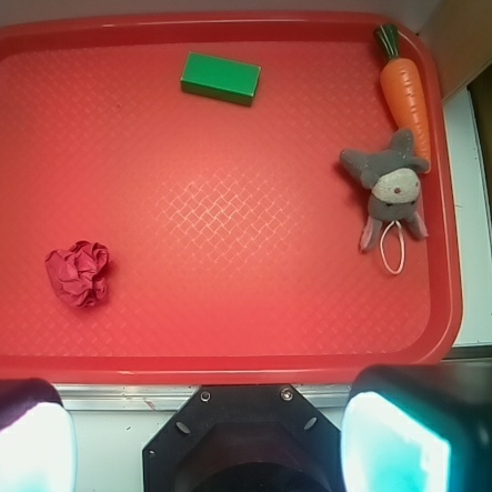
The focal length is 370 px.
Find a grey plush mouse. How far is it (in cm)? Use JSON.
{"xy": [390, 189], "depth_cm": 28.7}
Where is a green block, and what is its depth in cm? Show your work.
Location: (221, 78)
Edges: (184, 70), (256, 87)
Span in pixels = √((256 - 184)² + (87 - 70)²) = 74 px
Real span ≈ 6.8 cm
Distance = focal length · real span / span in pixels = 370 · 6.8 / 74 = 34.0 cm
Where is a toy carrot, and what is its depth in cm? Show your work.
Location: (404, 90)
Edges: (385, 98), (422, 89)
Span in pixels = √((422 - 385)² + (98 - 89)²) = 38 px
Real span ≈ 3.4 cm
Distance = focal length · real span / span in pixels = 370 · 3.4 / 38 = 33.1 cm
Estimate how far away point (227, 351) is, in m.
0.313
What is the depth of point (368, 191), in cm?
32.2
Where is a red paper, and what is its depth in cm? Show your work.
Location: (78, 273)
Edges: (77, 242), (77, 307)
Span in pixels = 307 - 242 = 65 px
Real span ≈ 5.4 cm
Distance = focal length · real span / span in pixels = 370 · 5.4 / 65 = 30.7 cm
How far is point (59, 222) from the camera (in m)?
0.329
